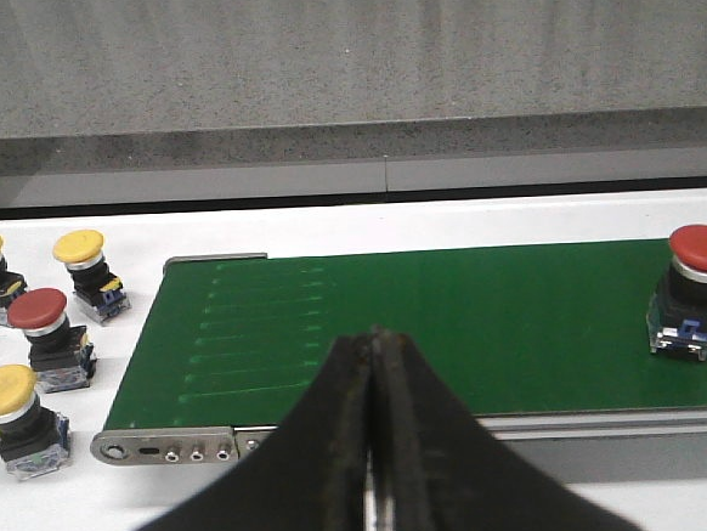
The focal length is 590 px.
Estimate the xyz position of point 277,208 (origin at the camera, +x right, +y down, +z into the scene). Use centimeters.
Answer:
(-8.1, -6.1, 63.4)

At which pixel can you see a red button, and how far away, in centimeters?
(45, 328), 41.9 centimeters

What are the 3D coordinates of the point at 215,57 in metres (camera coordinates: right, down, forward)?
(-0.164, -0.247, 0.706)

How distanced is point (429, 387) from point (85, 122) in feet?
1.94

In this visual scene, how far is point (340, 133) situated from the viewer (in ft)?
1.86

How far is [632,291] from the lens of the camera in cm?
40.1

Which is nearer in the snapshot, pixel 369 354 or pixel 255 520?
pixel 255 520

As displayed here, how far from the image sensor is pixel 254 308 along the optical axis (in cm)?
41.5

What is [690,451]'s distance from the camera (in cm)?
38.4

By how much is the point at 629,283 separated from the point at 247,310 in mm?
263

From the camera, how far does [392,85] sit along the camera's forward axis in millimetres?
618

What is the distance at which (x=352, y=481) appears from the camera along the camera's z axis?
0.07m

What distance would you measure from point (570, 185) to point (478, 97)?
0.444 ft

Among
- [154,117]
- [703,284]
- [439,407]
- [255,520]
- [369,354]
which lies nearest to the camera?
[255,520]

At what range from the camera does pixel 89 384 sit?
46.0 centimetres

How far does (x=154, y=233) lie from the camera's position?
0.60 meters

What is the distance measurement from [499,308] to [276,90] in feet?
1.18

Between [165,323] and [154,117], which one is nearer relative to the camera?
[165,323]
